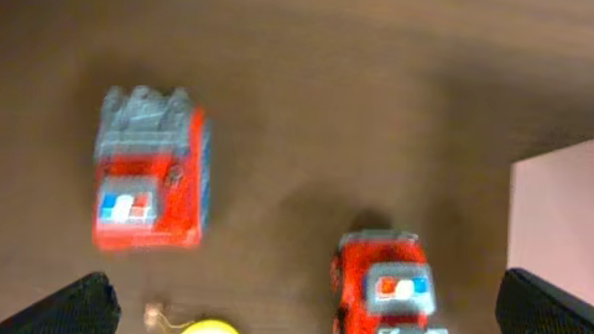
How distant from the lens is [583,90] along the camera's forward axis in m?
0.350

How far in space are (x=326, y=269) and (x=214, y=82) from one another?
0.570 feet

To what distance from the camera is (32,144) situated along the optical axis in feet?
1.025

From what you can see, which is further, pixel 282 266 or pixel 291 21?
pixel 291 21

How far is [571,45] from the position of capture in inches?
14.08

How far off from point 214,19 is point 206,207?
0.530ft

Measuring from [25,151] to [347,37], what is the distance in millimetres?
272

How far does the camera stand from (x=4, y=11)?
13.02 inches

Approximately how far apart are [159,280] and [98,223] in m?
0.090

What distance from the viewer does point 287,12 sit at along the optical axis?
0.345 metres

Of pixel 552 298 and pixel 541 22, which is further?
pixel 541 22

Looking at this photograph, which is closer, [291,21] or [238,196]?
[238,196]

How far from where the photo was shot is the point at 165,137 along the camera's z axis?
25.6 cm

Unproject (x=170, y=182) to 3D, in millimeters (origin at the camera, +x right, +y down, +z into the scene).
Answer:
(-79, 9, 253)

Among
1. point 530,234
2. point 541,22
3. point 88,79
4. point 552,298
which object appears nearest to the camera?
point 552,298

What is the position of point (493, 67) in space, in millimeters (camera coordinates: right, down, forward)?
(175, -89, 348)

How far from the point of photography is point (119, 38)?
332mm

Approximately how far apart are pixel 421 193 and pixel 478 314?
0.102 m

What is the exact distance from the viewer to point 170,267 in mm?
302

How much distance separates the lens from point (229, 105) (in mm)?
327

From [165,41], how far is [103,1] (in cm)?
6.4

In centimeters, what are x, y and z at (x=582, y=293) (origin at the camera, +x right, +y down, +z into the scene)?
(17.1, 7.6, 23.5)

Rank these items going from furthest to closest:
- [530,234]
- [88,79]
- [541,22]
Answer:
[541,22] → [88,79] → [530,234]
